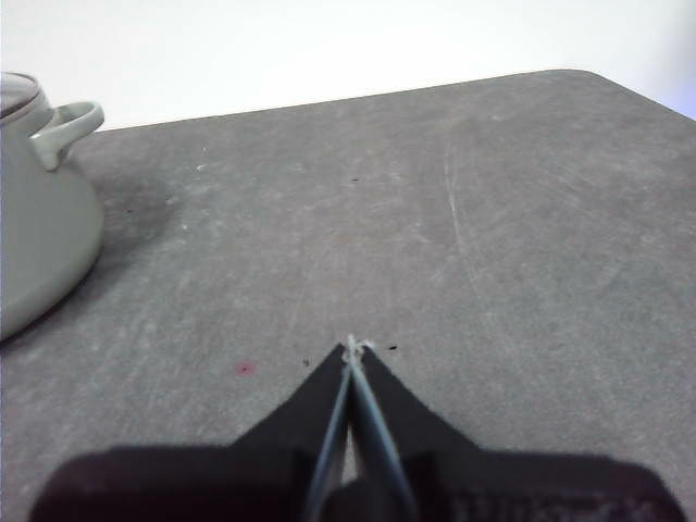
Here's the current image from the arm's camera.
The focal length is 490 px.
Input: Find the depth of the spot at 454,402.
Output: about 25 centimetres
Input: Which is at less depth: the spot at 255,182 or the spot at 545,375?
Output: the spot at 545,375
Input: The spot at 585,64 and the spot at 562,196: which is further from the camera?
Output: the spot at 585,64
